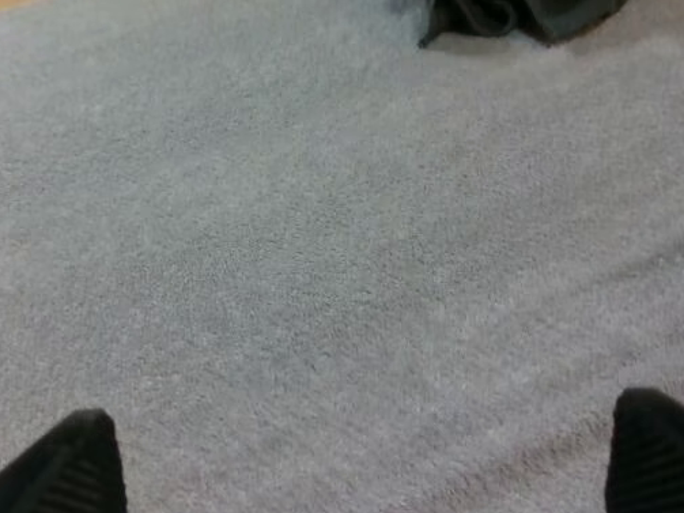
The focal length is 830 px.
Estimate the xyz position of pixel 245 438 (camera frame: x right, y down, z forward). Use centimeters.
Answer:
(-4.2, 8.0, 36.2)

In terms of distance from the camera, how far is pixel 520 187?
469 millimetres

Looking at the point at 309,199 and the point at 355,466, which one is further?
the point at 309,199

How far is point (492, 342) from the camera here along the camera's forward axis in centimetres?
39.5

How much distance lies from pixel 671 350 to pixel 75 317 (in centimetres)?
28.5

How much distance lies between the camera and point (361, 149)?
1.616 ft

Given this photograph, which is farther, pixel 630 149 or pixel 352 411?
pixel 630 149

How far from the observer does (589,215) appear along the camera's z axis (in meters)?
0.45

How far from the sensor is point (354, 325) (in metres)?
0.40

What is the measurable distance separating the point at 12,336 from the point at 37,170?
0.12 m

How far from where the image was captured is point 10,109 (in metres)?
0.52

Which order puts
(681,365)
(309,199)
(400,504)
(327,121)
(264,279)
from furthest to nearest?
(327,121) > (309,199) > (264,279) > (681,365) > (400,504)

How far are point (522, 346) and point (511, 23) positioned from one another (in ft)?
0.88

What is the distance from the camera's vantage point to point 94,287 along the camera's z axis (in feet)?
1.39

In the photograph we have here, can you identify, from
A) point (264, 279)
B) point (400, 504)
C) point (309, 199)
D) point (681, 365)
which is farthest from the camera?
point (309, 199)

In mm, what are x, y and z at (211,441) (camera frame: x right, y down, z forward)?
(-57, 81, 361)

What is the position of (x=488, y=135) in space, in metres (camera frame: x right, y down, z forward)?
(0.088, -0.073, 0.500)

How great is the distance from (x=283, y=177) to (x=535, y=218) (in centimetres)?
14.3

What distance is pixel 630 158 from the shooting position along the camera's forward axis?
0.48m

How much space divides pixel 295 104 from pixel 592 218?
0.20 m

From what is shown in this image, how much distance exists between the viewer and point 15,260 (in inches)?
17.14

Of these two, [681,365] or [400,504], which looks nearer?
[400,504]

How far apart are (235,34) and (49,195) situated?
0.18m
